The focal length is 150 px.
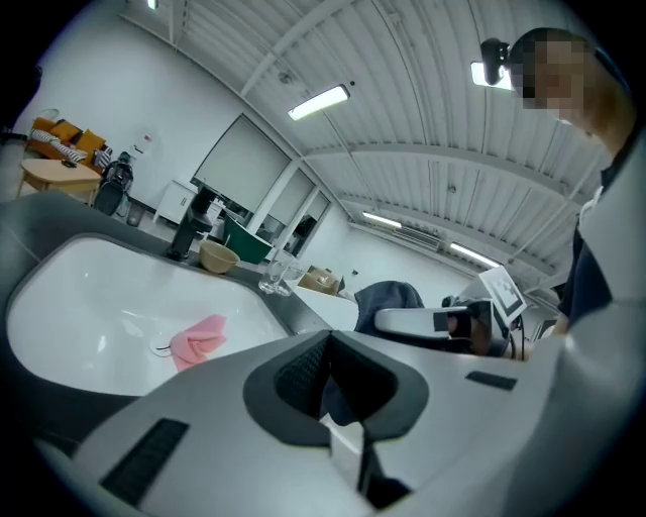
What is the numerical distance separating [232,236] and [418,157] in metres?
3.285

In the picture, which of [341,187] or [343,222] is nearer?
[341,187]

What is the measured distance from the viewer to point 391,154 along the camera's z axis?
1932 millimetres

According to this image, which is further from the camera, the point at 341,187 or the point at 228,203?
the point at 341,187

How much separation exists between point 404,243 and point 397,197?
1.599 metres

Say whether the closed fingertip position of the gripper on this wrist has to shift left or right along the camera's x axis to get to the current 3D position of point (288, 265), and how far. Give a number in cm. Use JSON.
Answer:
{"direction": "left", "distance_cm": 12.0}

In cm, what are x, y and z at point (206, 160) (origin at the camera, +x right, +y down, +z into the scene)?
(-230.7, -188.4, 222.4)

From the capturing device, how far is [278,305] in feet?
1.347

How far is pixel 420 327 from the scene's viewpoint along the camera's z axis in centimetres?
12.5

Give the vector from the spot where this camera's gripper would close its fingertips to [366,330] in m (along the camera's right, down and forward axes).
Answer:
(0.036, 0.026, 0.041)

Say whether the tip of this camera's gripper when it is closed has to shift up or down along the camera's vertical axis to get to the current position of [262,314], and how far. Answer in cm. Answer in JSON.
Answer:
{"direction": "down", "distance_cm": 8.2}

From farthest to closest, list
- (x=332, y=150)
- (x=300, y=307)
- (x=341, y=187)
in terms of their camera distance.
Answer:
(x=341, y=187) → (x=332, y=150) → (x=300, y=307)

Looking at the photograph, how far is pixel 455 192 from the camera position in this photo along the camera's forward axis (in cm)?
190.7

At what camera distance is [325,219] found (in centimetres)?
477.0

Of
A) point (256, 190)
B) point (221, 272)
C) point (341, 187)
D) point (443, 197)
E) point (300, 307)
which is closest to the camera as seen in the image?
point (221, 272)

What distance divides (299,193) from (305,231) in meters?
1.193

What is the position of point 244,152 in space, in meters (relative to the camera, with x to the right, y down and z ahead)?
(-1.715, -2.220, 2.668)

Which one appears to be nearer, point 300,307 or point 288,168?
point 300,307

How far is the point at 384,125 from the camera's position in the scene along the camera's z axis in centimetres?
165.8

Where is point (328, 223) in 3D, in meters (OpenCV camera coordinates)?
(0.111, -1.091, 4.937)

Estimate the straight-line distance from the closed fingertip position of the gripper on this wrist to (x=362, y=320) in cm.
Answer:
6.1

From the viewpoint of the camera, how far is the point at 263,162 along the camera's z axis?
3030 mm

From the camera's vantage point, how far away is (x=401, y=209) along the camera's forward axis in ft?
10.895

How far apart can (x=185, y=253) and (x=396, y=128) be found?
252.6 centimetres

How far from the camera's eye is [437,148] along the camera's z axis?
1.447 meters

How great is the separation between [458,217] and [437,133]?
176.8 cm

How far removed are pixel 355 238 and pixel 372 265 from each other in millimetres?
1194
